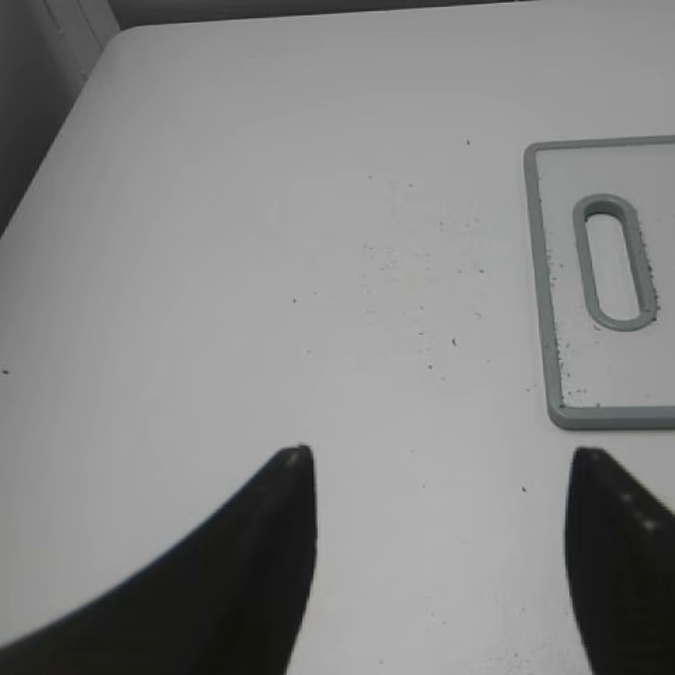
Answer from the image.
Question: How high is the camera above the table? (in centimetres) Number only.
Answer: 33.0

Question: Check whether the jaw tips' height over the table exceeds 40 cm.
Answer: No

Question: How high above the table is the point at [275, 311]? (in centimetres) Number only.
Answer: 0.0

